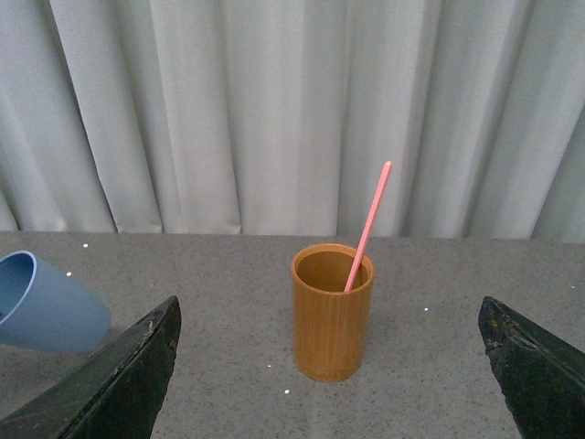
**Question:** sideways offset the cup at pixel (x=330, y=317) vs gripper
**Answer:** right by 2.7 centimeters

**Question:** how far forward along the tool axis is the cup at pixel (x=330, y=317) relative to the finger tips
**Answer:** 17.8 centimeters

